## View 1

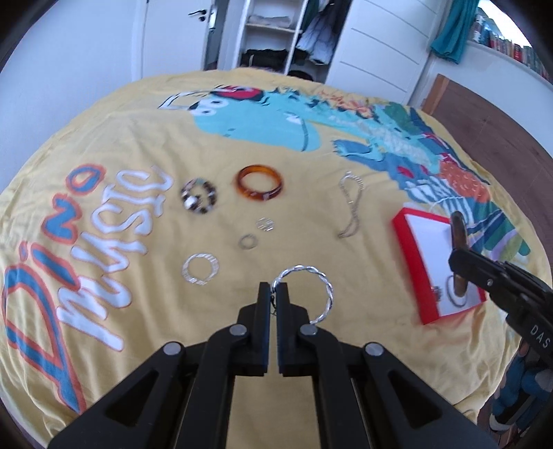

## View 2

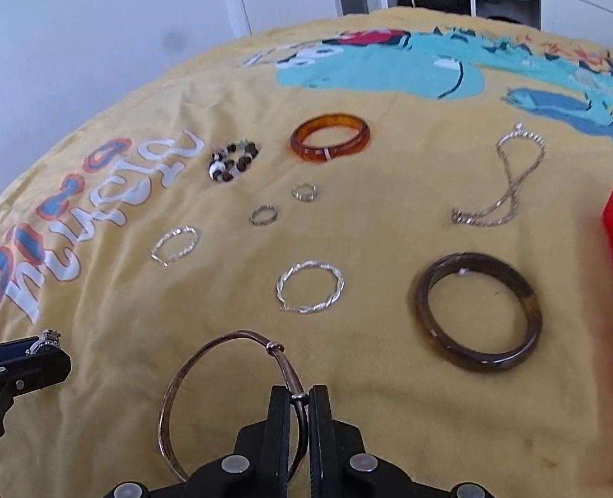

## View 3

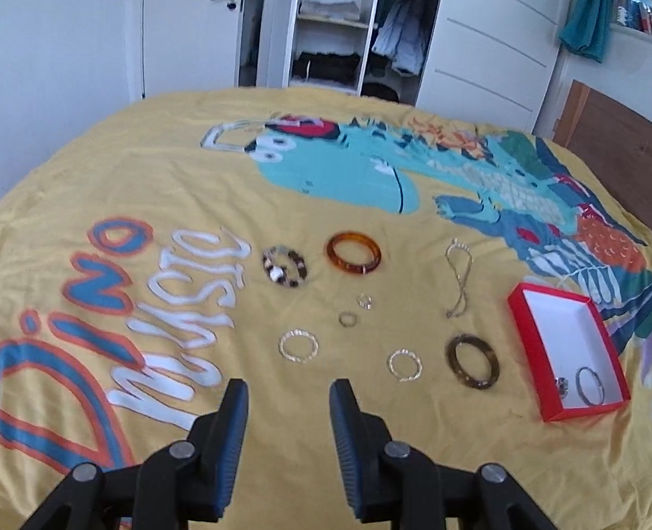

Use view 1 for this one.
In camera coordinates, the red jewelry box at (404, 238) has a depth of thirty-one centimetres.
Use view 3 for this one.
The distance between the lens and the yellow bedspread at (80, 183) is fifty centimetres.
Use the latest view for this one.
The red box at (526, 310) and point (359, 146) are fifty-four centimetres apart.
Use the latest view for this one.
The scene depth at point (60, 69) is one hundred five centimetres.
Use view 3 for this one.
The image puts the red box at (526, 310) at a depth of forty centimetres.
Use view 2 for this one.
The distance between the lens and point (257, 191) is twenty-eight centimetres.
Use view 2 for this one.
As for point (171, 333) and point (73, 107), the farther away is point (73, 107).
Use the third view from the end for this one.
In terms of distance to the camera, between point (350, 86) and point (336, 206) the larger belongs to point (350, 86).
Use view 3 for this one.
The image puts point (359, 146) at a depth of seventy-six centimetres.
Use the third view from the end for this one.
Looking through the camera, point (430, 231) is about thirty-seven centimetres away.
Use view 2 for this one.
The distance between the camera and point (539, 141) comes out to twenty-eight centimetres.
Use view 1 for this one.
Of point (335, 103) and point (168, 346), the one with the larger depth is point (335, 103).
